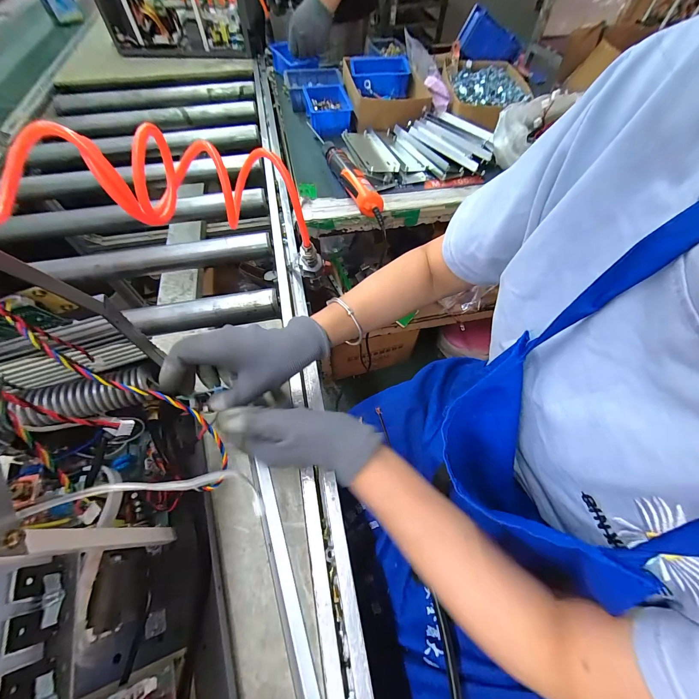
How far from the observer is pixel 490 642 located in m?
0.21

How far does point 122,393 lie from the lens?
0.29 meters

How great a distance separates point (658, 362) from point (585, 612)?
17.7 cm

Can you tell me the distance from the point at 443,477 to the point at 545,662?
7.47 inches

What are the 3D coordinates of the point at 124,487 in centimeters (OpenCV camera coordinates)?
(-14.9, 9.2, 20.0)

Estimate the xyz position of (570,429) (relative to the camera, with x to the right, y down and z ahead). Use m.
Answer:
(0.142, 0.052, 0.194)

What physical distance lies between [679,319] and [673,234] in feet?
0.13

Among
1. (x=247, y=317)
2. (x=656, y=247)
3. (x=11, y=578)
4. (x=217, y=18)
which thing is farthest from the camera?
(x=217, y=18)

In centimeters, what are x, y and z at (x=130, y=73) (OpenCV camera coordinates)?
(-73.3, -92.5, 100.9)

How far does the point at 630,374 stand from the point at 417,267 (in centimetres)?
23.8

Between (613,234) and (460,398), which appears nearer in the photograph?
(613,234)

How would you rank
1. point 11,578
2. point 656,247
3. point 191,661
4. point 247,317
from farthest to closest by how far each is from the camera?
point 247,317 → point 191,661 → point 11,578 → point 656,247

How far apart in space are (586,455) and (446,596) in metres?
0.15

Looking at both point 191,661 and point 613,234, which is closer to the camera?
point 613,234

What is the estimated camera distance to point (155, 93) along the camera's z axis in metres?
0.95

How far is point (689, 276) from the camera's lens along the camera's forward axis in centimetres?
13.4

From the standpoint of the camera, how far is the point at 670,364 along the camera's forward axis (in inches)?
5.82

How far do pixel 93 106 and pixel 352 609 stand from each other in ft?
4.63

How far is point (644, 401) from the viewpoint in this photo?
15.8 cm

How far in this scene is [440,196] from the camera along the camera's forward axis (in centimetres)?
60.2

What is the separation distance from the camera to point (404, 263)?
0.37m

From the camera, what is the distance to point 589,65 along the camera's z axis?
0.92m
